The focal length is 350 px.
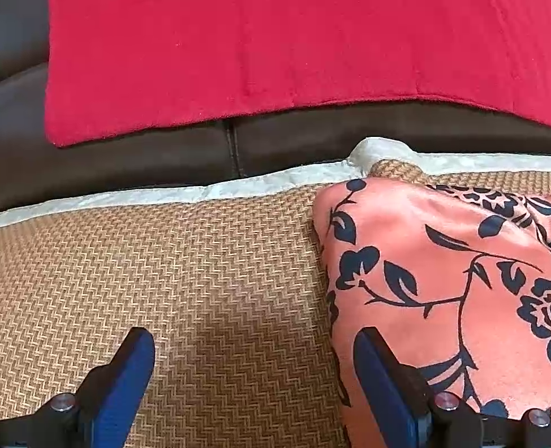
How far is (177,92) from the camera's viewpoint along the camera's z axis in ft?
1.160

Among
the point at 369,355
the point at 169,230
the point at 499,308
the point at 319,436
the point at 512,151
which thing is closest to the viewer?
the point at 369,355

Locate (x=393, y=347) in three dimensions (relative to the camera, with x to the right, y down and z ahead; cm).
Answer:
(5.2, 5.3, 14.0)

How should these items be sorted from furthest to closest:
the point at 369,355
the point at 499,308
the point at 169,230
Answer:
the point at 169,230 → the point at 499,308 → the point at 369,355

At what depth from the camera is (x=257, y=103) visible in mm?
364

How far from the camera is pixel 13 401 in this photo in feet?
0.573

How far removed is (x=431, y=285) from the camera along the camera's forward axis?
15.6 centimetres

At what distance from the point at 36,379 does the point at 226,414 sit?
0.145 meters

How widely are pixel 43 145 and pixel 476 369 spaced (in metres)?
0.463

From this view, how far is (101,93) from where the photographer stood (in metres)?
0.342

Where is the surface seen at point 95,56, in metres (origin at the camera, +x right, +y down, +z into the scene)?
(-0.203, -0.199, 0.331)

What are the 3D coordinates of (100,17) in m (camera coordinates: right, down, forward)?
(-0.201, -0.249, 0.322)

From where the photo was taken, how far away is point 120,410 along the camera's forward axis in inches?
2.86

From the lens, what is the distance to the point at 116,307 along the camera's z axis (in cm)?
24.2

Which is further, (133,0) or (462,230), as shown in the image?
(133,0)

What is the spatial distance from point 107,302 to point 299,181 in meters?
0.219

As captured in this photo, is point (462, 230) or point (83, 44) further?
point (83, 44)

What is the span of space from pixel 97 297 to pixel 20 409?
4.41 inches

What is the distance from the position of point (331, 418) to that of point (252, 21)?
14.89 inches

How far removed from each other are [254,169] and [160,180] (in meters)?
0.112

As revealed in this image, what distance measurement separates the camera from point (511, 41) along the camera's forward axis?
351 millimetres

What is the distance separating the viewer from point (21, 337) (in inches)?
8.47

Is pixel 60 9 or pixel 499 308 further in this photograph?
pixel 60 9
